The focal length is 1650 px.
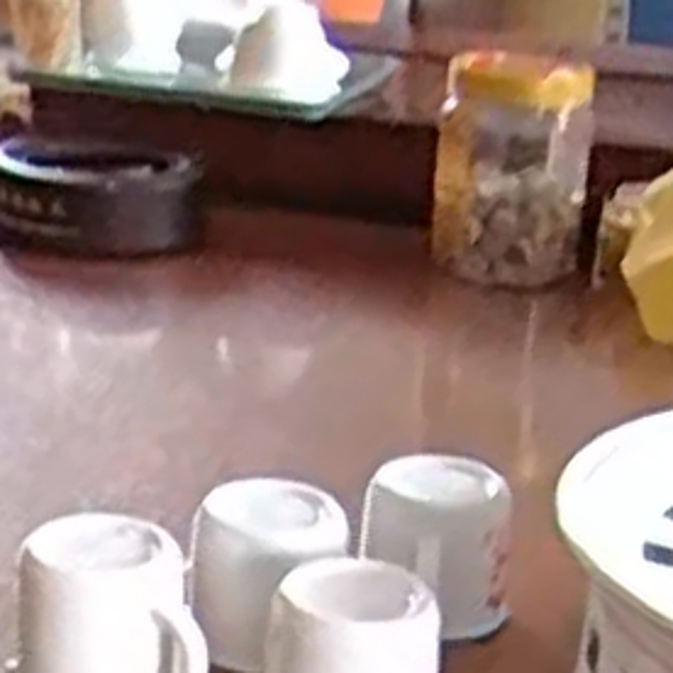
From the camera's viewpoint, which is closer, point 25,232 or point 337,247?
point 25,232

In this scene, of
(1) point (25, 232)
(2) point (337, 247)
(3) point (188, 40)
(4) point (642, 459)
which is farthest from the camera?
(3) point (188, 40)

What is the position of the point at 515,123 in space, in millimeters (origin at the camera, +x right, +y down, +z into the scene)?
(109, -129, 1016)

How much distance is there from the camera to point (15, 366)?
1.261m

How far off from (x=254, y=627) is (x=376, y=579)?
0.173 ft

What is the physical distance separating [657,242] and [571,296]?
6.0 cm

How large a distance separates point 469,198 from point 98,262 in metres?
0.230

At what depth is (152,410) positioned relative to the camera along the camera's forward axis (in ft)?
4.130

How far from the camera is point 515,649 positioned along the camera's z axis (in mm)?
571

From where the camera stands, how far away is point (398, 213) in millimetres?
1080

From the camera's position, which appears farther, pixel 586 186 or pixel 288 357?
pixel 288 357

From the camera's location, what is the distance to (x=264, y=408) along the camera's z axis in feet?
3.944

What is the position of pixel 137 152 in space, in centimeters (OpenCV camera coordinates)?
(-13.5, -12.4, 112.6)

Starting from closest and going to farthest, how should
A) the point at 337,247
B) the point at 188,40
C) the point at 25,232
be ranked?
the point at 25,232, the point at 337,247, the point at 188,40

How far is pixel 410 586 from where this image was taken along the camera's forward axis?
49.0cm

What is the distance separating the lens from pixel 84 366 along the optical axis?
50.32 inches

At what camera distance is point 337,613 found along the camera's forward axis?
46.9 centimetres

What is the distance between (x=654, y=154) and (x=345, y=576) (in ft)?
2.362

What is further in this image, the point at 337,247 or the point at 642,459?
the point at 337,247

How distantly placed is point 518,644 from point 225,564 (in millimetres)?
114

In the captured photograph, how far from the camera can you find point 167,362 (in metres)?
1.244

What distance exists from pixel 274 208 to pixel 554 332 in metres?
0.272

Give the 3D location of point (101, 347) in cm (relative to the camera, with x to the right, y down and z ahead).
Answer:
(-18.2, 0.9, 126.9)
